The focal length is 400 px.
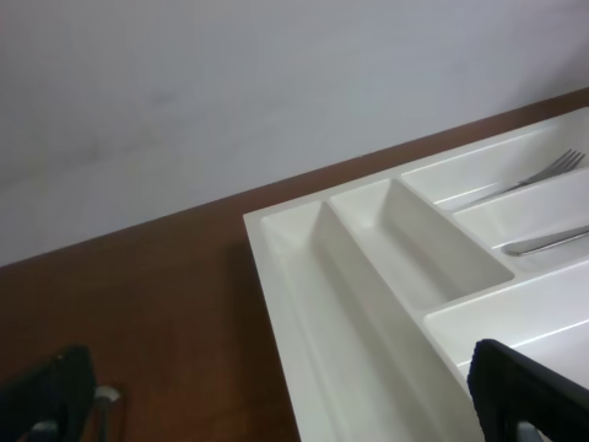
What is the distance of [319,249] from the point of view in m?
0.437

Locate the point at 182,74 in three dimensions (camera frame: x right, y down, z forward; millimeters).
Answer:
(-151, -197, 530)

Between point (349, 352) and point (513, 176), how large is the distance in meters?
0.310

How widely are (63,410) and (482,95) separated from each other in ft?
2.322

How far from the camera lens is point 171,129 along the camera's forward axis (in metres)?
0.556

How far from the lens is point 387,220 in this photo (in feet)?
1.481

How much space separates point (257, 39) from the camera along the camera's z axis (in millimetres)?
534

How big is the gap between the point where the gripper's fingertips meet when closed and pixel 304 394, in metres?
0.145

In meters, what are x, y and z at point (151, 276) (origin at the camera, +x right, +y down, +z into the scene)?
(-0.171, 0.067, 0.471)

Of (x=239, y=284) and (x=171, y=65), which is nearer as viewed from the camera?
(x=239, y=284)

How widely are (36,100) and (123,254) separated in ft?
0.748

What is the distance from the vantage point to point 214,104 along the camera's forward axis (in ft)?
1.822

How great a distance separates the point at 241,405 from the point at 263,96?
0.417 m

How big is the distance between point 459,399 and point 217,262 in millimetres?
310

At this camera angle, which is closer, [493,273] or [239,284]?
[493,273]

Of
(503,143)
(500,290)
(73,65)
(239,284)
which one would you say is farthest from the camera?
(73,65)

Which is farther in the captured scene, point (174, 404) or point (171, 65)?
point (171, 65)

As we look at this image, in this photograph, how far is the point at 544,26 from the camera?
0.618 metres

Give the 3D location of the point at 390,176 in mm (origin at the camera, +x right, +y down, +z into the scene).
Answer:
(107, -50, 445)

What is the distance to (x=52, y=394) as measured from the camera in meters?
0.078

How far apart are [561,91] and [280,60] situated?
486 mm

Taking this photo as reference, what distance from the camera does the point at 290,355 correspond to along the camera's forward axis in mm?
254

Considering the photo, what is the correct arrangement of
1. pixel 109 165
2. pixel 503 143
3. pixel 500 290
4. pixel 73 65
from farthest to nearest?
1. pixel 109 165
2. pixel 73 65
3. pixel 503 143
4. pixel 500 290

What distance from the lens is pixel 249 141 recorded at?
0.589 meters

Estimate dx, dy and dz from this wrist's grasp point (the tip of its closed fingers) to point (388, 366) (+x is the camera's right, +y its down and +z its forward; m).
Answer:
(0.072, 0.073, 0.199)

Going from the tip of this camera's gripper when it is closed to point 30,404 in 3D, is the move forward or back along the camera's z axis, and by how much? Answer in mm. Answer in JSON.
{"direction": "back", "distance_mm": 24}

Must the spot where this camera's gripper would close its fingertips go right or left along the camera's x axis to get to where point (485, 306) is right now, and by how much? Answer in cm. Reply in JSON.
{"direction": "right", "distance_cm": 13.3}
